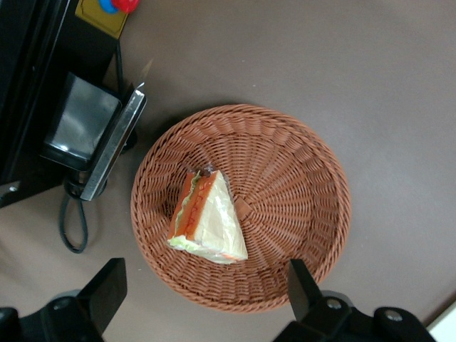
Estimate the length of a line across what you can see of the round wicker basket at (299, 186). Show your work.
Real size ≈ 29.3 cm
Edges: (149, 264), (331, 151)
Apparent size = sqrt((331 - 149)^2 + (264 - 151)^2) = 214 px
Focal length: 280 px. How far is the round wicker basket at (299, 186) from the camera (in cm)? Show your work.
Depth = focal length * real size / apparent size = 280 * 29.3 / 214 = 38.3 cm
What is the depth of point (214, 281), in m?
0.422
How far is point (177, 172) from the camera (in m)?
0.403
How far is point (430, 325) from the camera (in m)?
0.446
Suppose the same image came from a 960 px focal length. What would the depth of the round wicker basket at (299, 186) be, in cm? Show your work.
Depth = focal length * real size / apparent size = 960 * 29.3 / 214 = 131.4 cm
